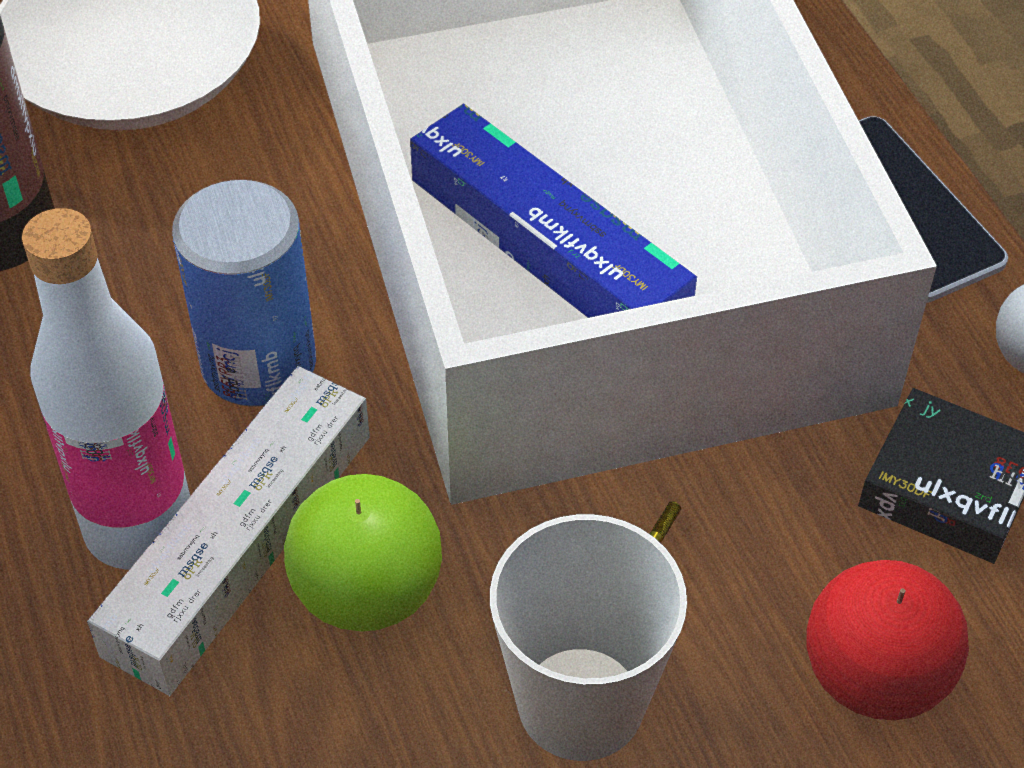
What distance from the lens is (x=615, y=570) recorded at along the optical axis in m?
0.903

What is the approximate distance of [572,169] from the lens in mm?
1161

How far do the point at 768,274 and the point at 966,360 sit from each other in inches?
4.95

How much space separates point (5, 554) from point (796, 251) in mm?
489

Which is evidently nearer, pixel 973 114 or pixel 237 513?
pixel 237 513

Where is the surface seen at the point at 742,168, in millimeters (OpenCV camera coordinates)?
(144, -134, 1162)

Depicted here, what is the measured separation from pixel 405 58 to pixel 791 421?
0.374 m

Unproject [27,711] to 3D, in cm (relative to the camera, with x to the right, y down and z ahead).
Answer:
(-24.3, 16.4, 93.5)

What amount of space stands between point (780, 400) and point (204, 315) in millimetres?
314

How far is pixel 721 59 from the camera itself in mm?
1195

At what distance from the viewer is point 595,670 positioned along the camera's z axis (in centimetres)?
94.5

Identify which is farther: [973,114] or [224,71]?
[973,114]

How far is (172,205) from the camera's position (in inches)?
45.08

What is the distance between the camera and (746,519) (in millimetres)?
1006

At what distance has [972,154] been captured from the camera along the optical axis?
2.239 metres

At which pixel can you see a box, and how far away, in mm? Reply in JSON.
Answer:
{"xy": [228, 531], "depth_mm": 955}

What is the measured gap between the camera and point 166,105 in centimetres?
119.2

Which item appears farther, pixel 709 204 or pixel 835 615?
pixel 709 204
